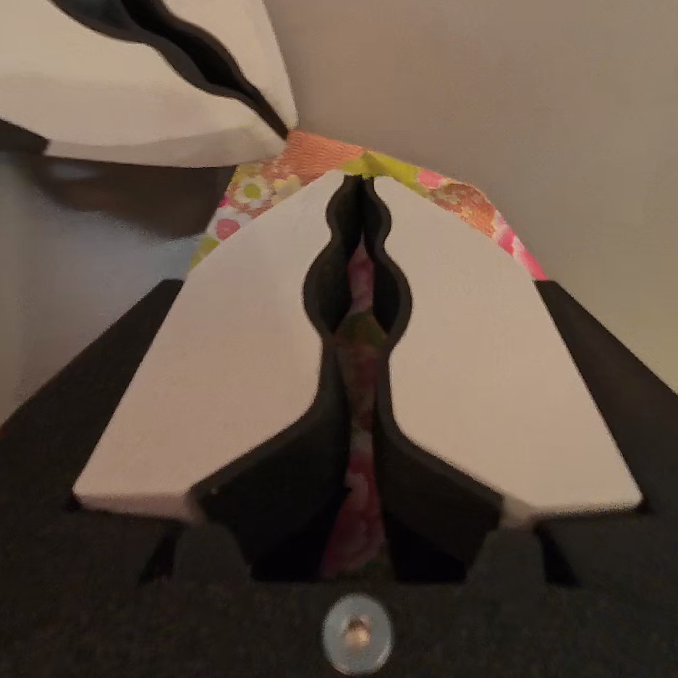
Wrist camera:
- Is the paper at (467, 197) in front of the surface at (284, 296), as seen from the camera? Return JSON.
- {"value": false}
- is the surface at (223, 361) nearer to camera compared to the surface at (569, 143)
Return JSON.
- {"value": true}
- Tell me the distance from the camera to the surface at (505, 453). (Unit: centimetres) No need to be exact. Return JSON.
- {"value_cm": 7}
- Which sits closer to the camera, the surface at (149, 54) or the surface at (79, 504), in this frame? Return JSON.
- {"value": "surface at (79, 504)"}
- Please tell me the depth of the surface at (90, 364) as seen from the camera. (Unit: centimetres) No need to be exact. Return JSON.
- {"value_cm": 8}
- How far from the surface at (284, 296) is the surface at (569, 143) (centimetres)? No need to be exact. Return JSON.
- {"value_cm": 9}
- How far from the surface at (505, 453) is the paper at (467, 197) (centimetres)? No need to be exact. Return JSON.
- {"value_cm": 8}
